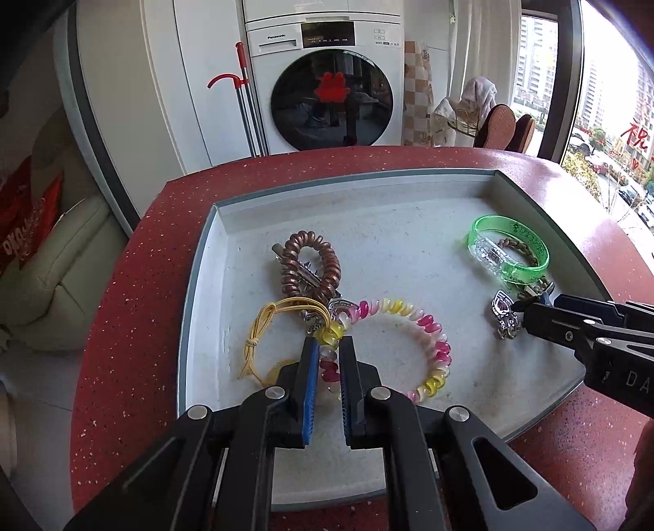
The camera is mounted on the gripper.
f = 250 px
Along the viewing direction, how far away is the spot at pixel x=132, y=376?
0.134 meters
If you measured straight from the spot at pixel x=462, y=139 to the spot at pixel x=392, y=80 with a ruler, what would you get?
0.379 meters
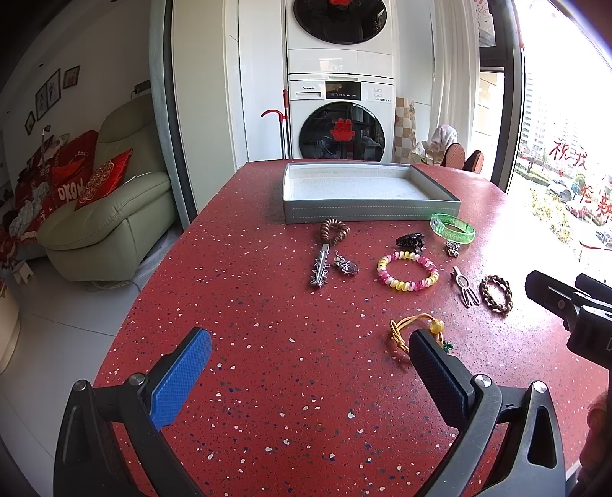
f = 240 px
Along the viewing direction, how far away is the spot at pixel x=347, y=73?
0.951 meters
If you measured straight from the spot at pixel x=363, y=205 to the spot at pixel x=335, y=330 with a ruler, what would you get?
0.194 meters
